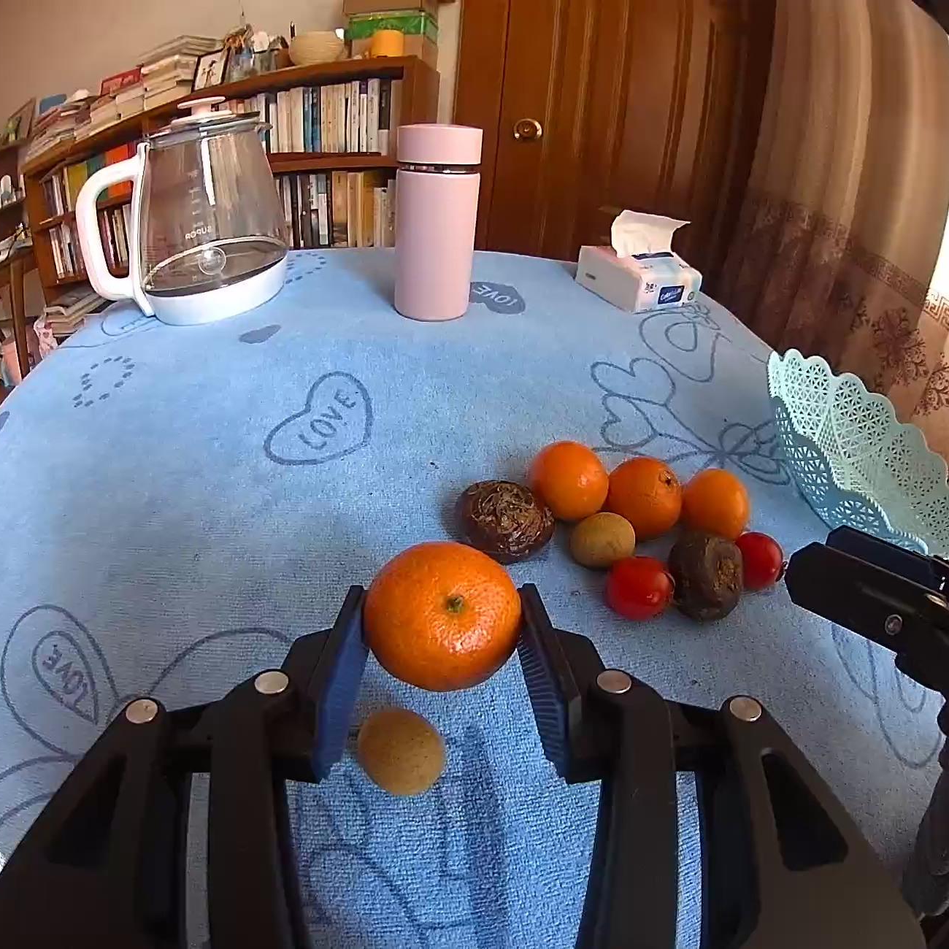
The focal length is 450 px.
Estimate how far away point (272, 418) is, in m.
0.245
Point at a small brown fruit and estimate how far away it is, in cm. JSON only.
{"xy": [602, 539], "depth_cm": 17.9}
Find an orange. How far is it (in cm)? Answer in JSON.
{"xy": [440, 617], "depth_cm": 9.7}
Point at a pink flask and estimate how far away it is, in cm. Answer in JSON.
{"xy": [436, 199], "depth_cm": 28.3}
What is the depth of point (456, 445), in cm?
24.1
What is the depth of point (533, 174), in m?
0.986
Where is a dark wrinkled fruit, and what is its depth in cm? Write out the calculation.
Location: (505, 518)
Endpoints: (462, 493), (545, 544)
Size in pixels = sqrt((545 - 462)**2 + (544 - 493)**2) = 97 px
Real size ~ 4.1 cm
Distance from the camera = focal length * real size / size in pixels = 450 * 4.1 / 97 = 19.0 cm
